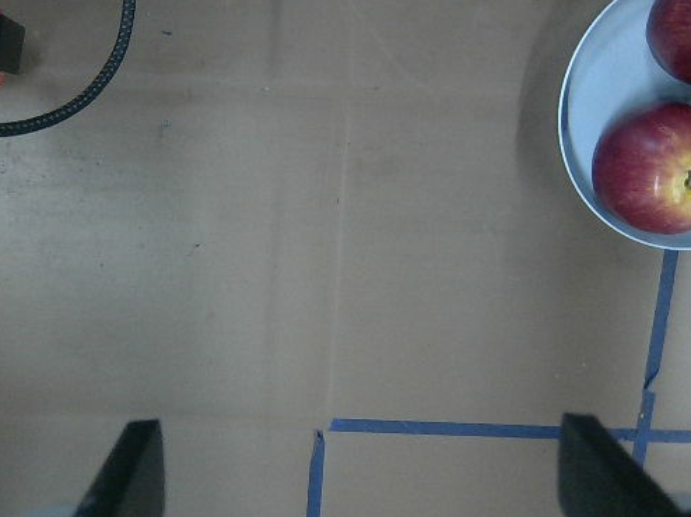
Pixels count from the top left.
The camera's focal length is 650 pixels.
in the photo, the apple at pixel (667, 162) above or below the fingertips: Above.
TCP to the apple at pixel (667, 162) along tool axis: 212 millimeters.
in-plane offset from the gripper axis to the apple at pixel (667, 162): Right: 191 millimeters, up: 59 millimeters.
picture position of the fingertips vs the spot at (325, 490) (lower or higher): Higher.
